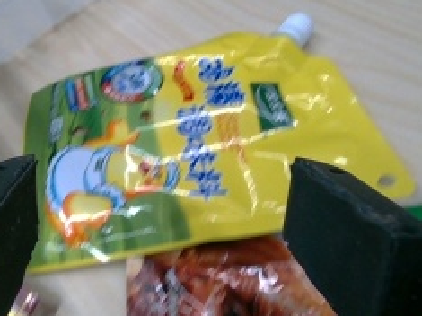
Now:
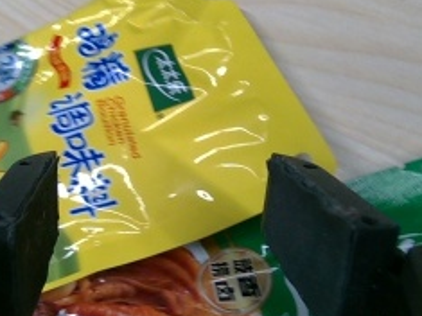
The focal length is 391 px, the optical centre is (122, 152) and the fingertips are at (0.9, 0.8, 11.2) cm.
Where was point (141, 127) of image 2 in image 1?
[249, 140]
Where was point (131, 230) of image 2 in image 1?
[236, 215]
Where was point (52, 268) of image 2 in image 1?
[166, 234]
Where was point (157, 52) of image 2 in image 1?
[266, 88]
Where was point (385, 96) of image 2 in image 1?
out of view
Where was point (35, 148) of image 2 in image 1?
[162, 141]
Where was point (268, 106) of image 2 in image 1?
[357, 142]
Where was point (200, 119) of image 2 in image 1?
[299, 141]
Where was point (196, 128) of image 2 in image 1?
[296, 147]
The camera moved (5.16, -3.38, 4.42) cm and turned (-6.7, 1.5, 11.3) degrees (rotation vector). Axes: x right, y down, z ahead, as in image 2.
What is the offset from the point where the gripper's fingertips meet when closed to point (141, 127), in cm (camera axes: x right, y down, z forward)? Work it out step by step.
In image 1: (249, 140)
Lens distortion: small
With the camera's turn undone = (249, 140) rotated by (6.7, -1.5, -11.3) degrees = (230, 70)
Parallax in x = 230 - 141 = 89 px
Pixels from centre = 230 - 122 = 108 px
Depth = (focal length * move right - pixels from centre * move ahead) / parallax = (391 * 5.16 - 108 * 4.42) / 89 = (2017.56 - 477.36) / 89 = 1540.2 / 89 = 17.3 cm
Right of the camera = (x - centre x) * depth / focal length = (141 - 122) * 17.3 / 391 = 0.8 cm
Down from the camera = (y - centre y) * depth / focal length = (127 - 152) * 17.3 / 391 = -1.1 cm
From the fingertips = (right, down, depth) - fingertips = (0.8, -1.1, 17.3) - (0.9, 0.8, 11.2) = (-0.1, -1.9, 6.1) cm
Between the fingers? no
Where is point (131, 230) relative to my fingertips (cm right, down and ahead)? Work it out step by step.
In image 1: (236, 215)
Lens distortion: small
With the camera's turn undone = (236, 215) rotated by (6.7, -1.5, -11.3) degrees = (230, 147)
Parallax in x = 230 - 131 = 99 px
Pixels from centre = 230 - 122 = 108 px
Depth = (focal length * move right - pixels from centre * move ahead) / parallax = (391 * 5.16 - 108 * 4.42) / 99 = (2017.56 - 477.36) / 99 = 1540.2 / 99 = 15.6 cm
Right of the camera = (x - centre x) * depth / focal length = (131 - 122) * 15.6 / 391 = 0.4 cm
Down from the camera = (y - centre y) * depth / focal length = (230 - 152) * 15.6 / 391 = 3.1 cm
From the fingertips = (right, down, depth) - fingertips = (0.4, 3.1, 15.6) - (0.9, 0.8, 11.2) = (-0.5, 2.3, 4.4) cm
Between the fingers? no
